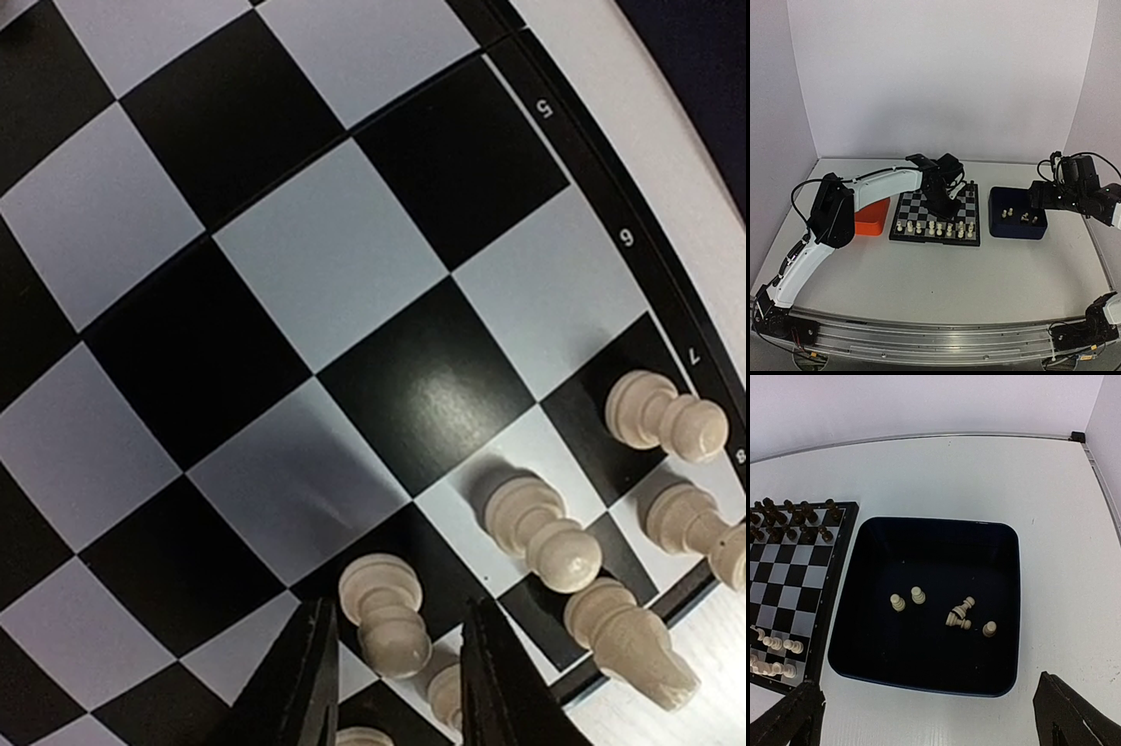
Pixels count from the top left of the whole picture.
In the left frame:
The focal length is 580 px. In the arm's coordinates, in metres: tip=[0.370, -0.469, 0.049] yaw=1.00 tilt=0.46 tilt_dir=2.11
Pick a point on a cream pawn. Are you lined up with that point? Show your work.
Cream pawn: pixel (386, 611)
Spot straight below the gripper: (396, 629)
Gap right in the picture: about -0.002 m
Gap up in the picture: about 0.003 m
Picture right, in the arm's axes = (cos(yaw), sin(yaw)) = (cos(1.00), sin(1.00)) = (0.540, 0.841)
Picture up, in the arm's axes = (-sin(yaw), cos(yaw)) = (-0.841, 0.540)
Move = gap right * picture right + gap up * picture up = -0.002 * (0.540, 0.841) + 0.003 * (-0.841, 0.540) = (-0.004, 0.000) m
Goal = tip + move = (0.370, -0.469) + (-0.004, 0.000) = (0.366, -0.469) m
Distance to move = sqrt((-0.004)^2 + 0.000^2) = 0.004 m
Lined up (within 0.02 m)? 0.004 < 0.02, so yes
